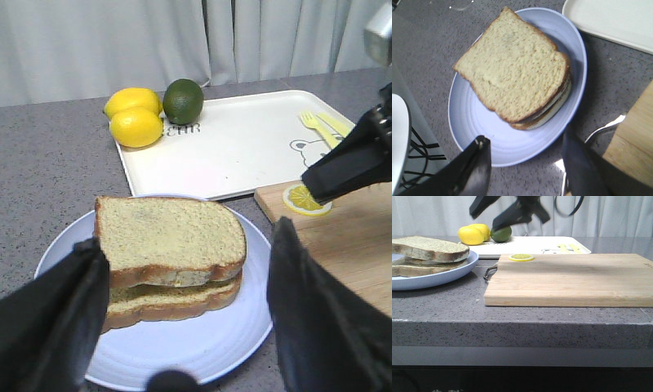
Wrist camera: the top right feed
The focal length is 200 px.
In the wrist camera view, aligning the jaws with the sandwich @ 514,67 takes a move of 1.1 centimeters left and 1.8 centimeters up.
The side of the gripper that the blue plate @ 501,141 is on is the left.
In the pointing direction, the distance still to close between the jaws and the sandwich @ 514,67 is 12.7 centimeters.
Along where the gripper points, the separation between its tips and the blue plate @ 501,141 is 13.3 centimeters.
